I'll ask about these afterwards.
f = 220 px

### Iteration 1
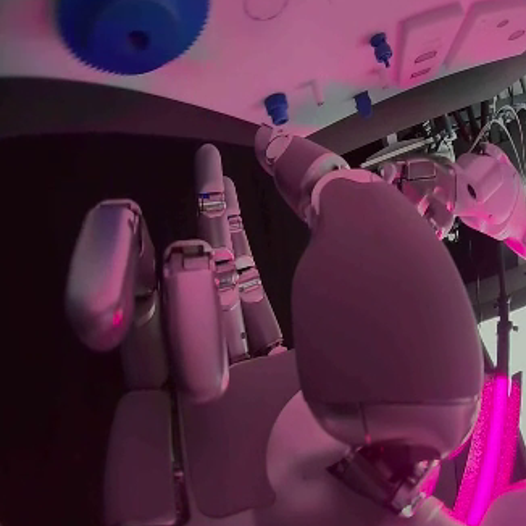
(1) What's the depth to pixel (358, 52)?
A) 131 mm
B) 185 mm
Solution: A) 131 mm

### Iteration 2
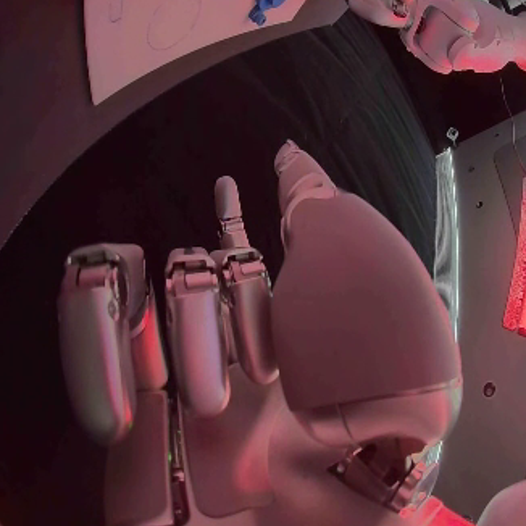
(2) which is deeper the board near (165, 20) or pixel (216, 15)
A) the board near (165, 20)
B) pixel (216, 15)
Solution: B) pixel (216, 15)
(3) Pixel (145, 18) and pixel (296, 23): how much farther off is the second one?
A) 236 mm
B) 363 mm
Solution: A) 236 mm
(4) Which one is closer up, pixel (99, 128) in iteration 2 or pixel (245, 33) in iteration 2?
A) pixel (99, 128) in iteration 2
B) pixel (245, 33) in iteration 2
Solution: A) pixel (99, 128) in iteration 2
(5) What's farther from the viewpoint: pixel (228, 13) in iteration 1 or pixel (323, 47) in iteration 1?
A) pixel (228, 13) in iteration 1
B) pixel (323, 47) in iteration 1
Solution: B) pixel (323, 47) in iteration 1
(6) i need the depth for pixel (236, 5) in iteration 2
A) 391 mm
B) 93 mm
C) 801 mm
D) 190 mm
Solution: D) 190 mm
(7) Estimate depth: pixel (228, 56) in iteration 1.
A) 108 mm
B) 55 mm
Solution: A) 108 mm
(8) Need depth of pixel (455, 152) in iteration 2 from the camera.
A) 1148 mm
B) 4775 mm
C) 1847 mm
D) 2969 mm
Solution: C) 1847 mm
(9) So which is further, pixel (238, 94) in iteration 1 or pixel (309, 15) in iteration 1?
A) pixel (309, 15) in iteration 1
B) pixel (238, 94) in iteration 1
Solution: B) pixel (238, 94) in iteration 1
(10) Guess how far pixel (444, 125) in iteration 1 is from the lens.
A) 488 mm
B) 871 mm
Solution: B) 871 mm
